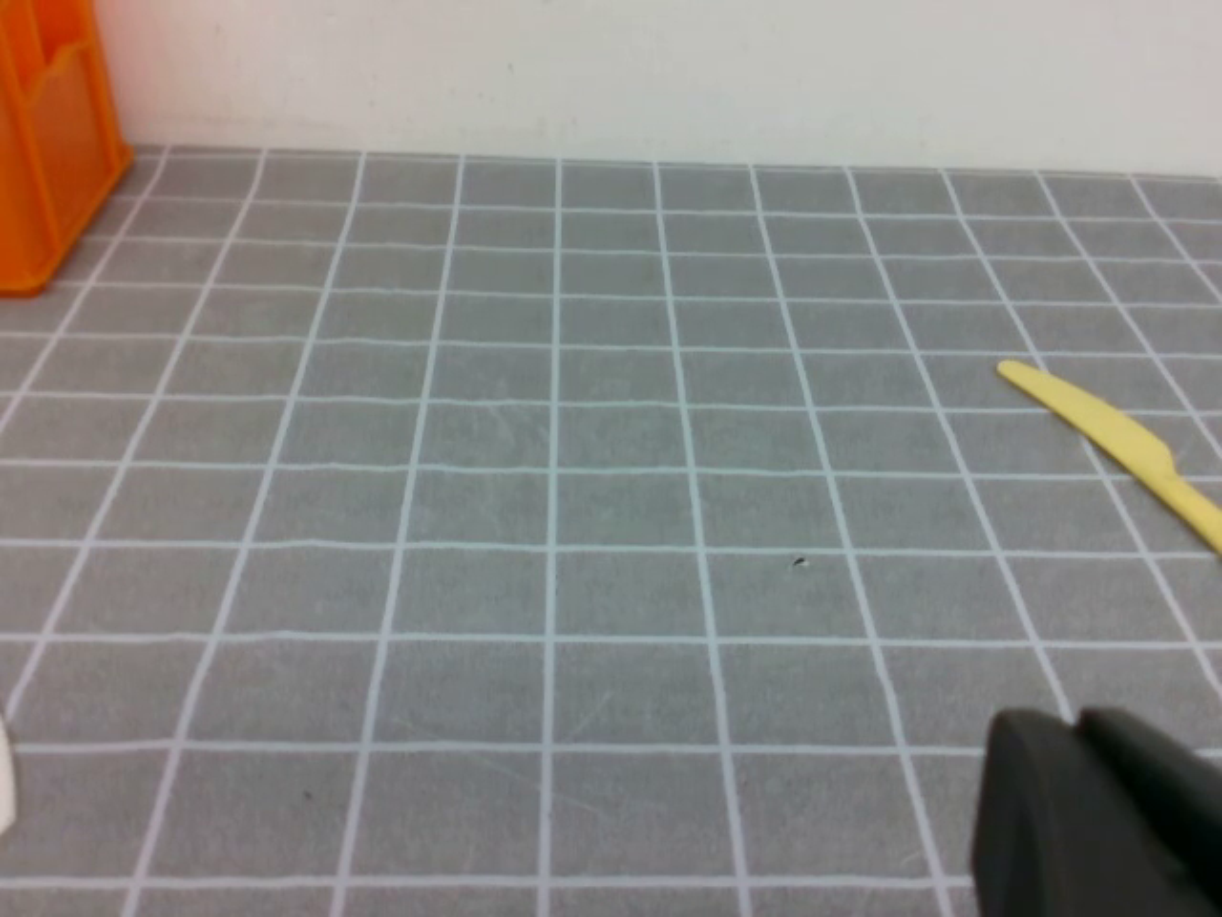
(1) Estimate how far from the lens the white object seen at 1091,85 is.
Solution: Its depth is about 56.0 cm.
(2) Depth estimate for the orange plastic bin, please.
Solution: About 48.0 cm from the camera.
